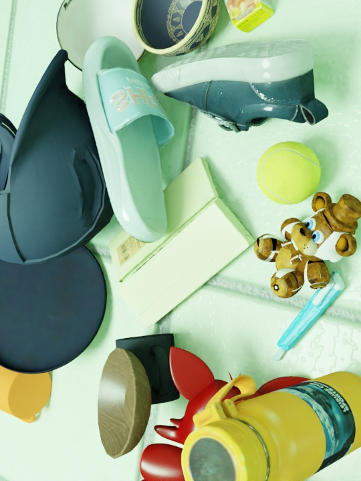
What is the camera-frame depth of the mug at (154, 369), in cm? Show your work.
Edges: (145, 335), (154, 404)
Actual size parallel to the image plane ~ 8.2 cm
Size in the image = sqrt((154 - 145)**2 + (404 - 335)**2) = 70 px
Focal length ~ 610 px
Depth = focal length * actual size / size in the image = 610 * 8.2 / 70 = 71.5 cm
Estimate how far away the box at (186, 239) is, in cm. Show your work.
Edges: (121, 296), (228, 206)
Actual size parallel to the image plane ~ 17.0 cm
Size in the image = sqrt((228 - 121)**2 + (296 - 206)**2) = 140 px
Depth = focal length * actual size / size in the image = 610 * 17.0 / 140 = 74.1 cm
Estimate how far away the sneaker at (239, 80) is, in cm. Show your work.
Edges: (152, 84), (313, 67)
Actual size parallel to the image plane ~ 17.6 cm
Size in the image = sqrt((313 - 152)**2 + (84 - 67)**2) = 162 px
Depth = focal length * actual size / size in the image = 610 * 17.6 / 162 = 66.3 cm
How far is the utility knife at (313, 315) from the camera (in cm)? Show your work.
Edges: (342, 278), (273, 357)
Actual size parallel to the image plane ~ 11.0 cm
Size in the image = sqrt((342 - 273)**2 + (357 - 278)**2) = 105 px
Depth = focal length * actual size / size in the image = 610 * 11.0 / 105 = 63.9 cm
